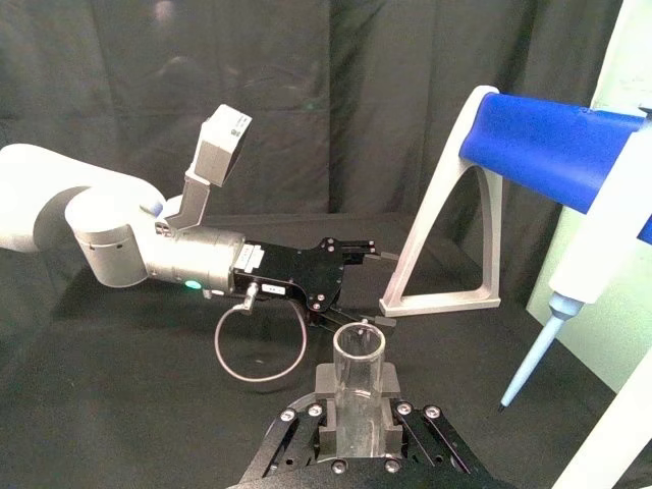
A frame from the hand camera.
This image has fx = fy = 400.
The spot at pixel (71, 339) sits 436 mm from the camera.
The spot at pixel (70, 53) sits 650 mm from the camera.
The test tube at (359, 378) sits 131 mm from the camera.
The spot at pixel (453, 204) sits 844 mm from the camera.
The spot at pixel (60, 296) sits 507 mm from the camera.
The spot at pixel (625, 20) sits 684 mm from the camera.
